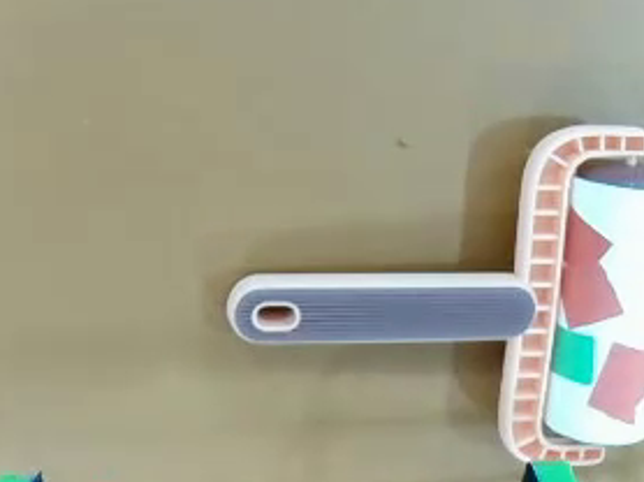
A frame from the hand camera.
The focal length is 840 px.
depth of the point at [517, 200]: 13 inches
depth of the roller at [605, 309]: 12 inches
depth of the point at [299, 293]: 11 inches
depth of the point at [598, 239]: 11 inches
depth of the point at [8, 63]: 11 inches
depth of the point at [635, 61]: 13 inches
